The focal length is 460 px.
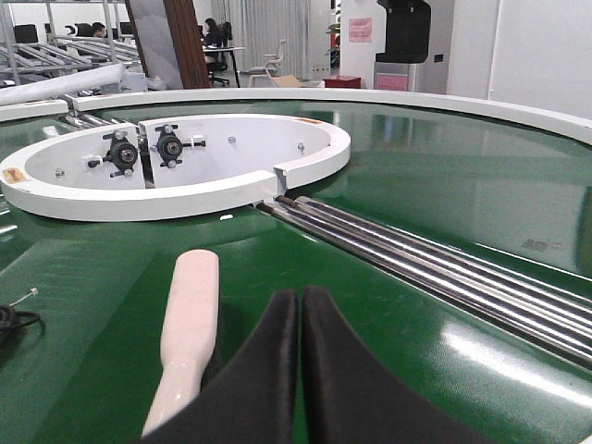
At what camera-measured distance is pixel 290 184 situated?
715mm

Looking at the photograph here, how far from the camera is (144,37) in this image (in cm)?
221.9

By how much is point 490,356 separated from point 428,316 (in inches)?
2.51

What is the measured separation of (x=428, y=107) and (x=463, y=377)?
1.199 m

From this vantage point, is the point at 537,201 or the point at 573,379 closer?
the point at 573,379

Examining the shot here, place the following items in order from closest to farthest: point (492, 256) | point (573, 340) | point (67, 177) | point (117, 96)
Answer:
1. point (573, 340)
2. point (492, 256)
3. point (67, 177)
4. point (117, 96)

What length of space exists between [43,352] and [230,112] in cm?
115.3

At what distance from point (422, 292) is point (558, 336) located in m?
0.118

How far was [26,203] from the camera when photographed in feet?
2.147

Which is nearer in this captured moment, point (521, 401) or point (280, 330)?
point (280, 330)

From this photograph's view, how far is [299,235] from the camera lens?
0.580 meters

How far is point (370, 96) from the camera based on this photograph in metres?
1.562

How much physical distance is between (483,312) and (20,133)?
1.203 meters

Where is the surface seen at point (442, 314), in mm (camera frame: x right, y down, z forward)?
(131, 97, 416)

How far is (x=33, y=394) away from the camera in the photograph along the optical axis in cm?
33.8

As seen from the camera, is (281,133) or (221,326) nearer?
(221,326)

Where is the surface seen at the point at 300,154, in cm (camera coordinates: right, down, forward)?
(0.5, -12.5, 108.7)

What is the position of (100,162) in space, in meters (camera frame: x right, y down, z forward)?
(-0.432, -0.098, 1.004)

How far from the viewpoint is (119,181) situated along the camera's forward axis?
3.465ft

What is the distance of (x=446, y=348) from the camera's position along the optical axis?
0.372 meters

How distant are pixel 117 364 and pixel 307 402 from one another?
1.015 ft

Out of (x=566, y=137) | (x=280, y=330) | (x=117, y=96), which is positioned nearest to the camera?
(x=280, y=330)

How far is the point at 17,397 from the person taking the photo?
0.336 meters
